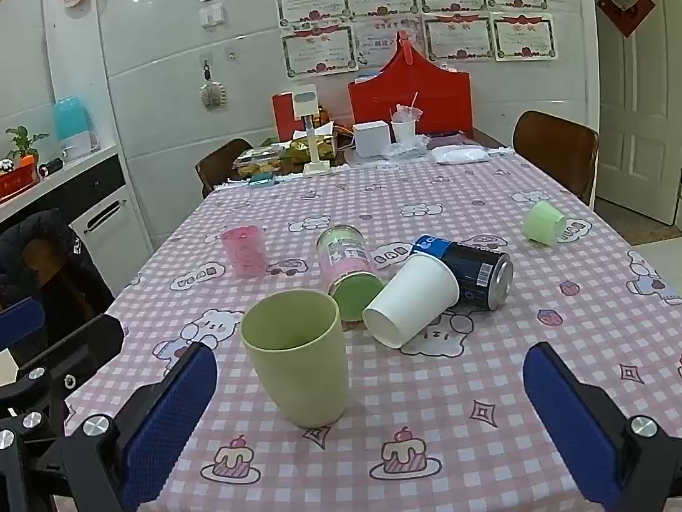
- Would pushing the green cup located at (292, 334) to the right, as seen from the camera, move it toward the white paper cup located at (423, 289)?
- Yes
- In image pixel coordinates, with x growing rightward, does the green cup located at (292, 334) have a smaller x value than the white paper cup located at (423, 289)?
- Yes
- To move the blue can located at (482, 272) off the picture by the shortest route, should it be slid right or left?
- Right
